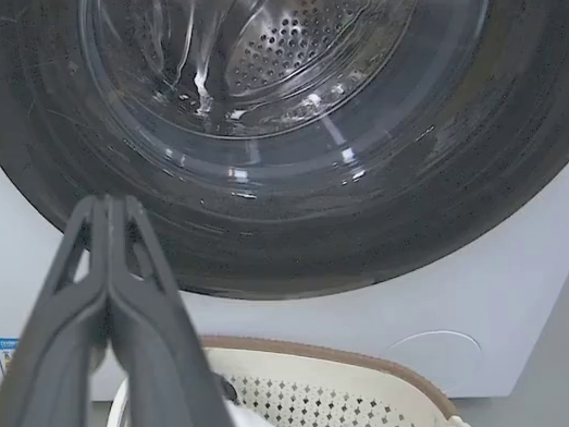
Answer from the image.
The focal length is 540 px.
How far is pixel (337, 277) from where the picture was taken? Tell me briefly. -> It's roughly 521 millimeters from the lens.
Pixel (212, 197): more than 250 millimeters from the lens or not? (yes/no) -> yes
Depth of pixel (155, 104) from the viewer? Tell me briefly. -> I'd say 464 millimeters.
Need depth of pixel (297, 27) from the camera. Tell me briefly. -> Its depth is about 466 millimeters.
Check whether the distance from the camera to pixel (384, 285) exceeds 1000 millimeters. (yes/no) -> no
Range to pixel (412, 14)? Tell me briefly. -> About 470 millimeters.
Would pixel (537, 90) be more than 300 millimeters from the camera in this shot? (yes/no) -> yes
